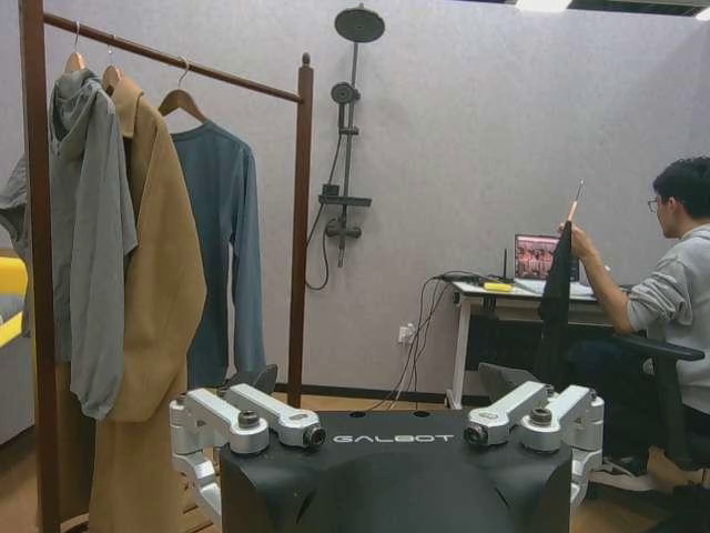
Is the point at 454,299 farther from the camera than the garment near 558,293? Yes.
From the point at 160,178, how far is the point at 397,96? About 168 centimetres.
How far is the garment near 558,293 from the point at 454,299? About 105 centimetres.
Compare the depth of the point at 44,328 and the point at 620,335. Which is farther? The point at 620,335.
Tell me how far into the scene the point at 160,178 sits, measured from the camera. About 90 centimetres.
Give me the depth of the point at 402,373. About 246 centimetres.
